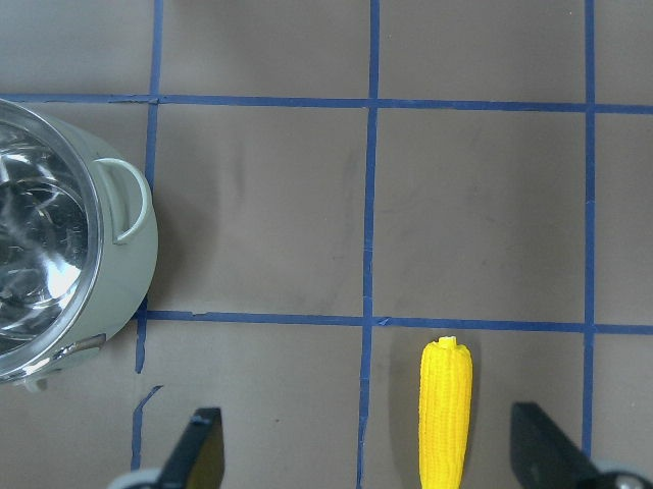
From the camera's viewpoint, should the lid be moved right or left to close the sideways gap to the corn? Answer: right
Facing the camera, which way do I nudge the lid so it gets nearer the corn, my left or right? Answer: left
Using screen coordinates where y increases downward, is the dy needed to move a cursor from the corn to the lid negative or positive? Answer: negative
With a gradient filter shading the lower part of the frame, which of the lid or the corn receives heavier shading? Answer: the corn
